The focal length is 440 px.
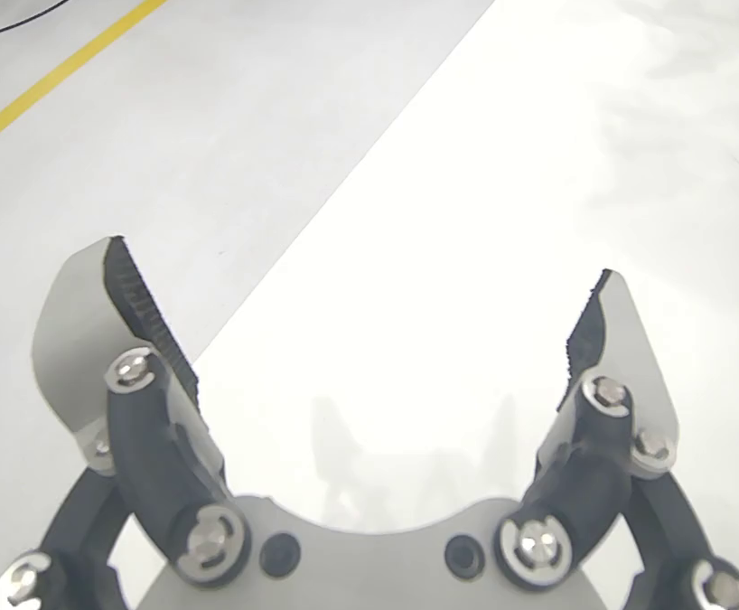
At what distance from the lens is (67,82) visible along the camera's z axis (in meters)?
1.414

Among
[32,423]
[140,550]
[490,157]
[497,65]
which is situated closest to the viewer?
[140,550]

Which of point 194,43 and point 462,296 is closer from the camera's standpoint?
point 462,296

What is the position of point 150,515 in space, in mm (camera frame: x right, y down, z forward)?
(-33, 31, 68)

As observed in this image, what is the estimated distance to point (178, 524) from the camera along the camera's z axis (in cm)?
6.6

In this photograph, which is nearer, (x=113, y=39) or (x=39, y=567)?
(x=39, y=567)

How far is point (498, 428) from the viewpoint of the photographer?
287 mm

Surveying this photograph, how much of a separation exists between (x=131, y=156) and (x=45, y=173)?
273 mm

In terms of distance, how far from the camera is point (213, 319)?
3.310 ft

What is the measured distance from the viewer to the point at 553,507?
0.222 ft

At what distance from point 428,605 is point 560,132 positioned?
1.370ft

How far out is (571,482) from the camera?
0.071 meters

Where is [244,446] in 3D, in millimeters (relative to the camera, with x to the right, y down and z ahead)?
(-80, 90, 289)

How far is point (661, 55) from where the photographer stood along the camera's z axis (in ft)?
1.360

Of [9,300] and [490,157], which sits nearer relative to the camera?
[490,157]

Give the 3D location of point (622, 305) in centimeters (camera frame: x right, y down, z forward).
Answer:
(6.1, 0.0, 10.3)

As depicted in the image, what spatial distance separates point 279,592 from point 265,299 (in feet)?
0.932

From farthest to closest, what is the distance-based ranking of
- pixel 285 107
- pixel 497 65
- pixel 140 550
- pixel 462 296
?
pixel 285 107 > pixel 497 65 > pixel 462 296 > pixel 140 550

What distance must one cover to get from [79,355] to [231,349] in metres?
0.240

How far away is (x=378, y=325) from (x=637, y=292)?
19.6 cm

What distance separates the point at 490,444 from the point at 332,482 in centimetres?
10.1

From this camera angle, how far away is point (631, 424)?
0.258 ft

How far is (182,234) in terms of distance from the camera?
1.110 m
